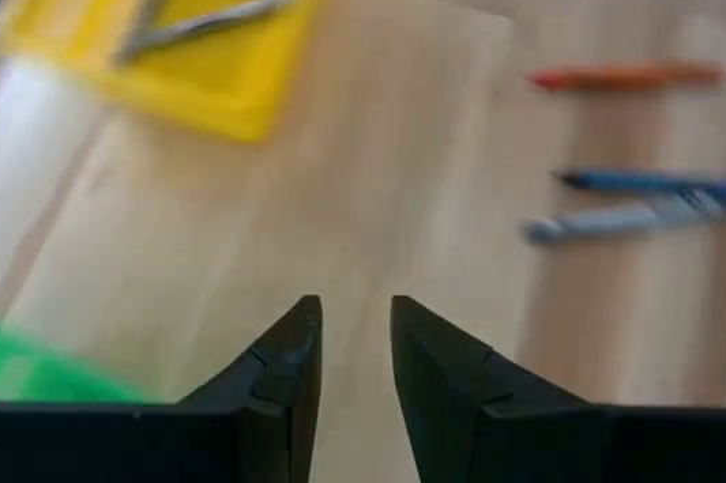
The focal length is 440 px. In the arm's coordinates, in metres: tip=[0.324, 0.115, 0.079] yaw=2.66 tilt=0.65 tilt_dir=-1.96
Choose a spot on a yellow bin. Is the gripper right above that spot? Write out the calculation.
Yellow bin: at (210, 82)
Going straight down, the gripper lands at: (358, 343)
Gap right in the image: about -0.072 m
Gap up in the image: about 0.131 m
Image right, in the arm's axes = (cos(yaw), sin(yaw)) = (cos(2.66), sin(2.66)) = (-0.886, 0.463)
Image up, in the arm's axes = (-sin(yaw), cos(yaw)) = (-0.463, -0.886)
Move = gap right * image right + gap up * image up = -0.072 * (-0.886, 0.463) + 0.131 * (-0.463, -0.886) = (0.003, -0.149) m
New position = tip + move = (0.324, 0.115) + (0.003, -0.149) = (0.327, -0.034) m
Distance to move = sqrt(0.003^2 + (-0.149)^2) = 0.149 m
Lined up (within 0.02 m)? 0.149 >= 0.02, so no
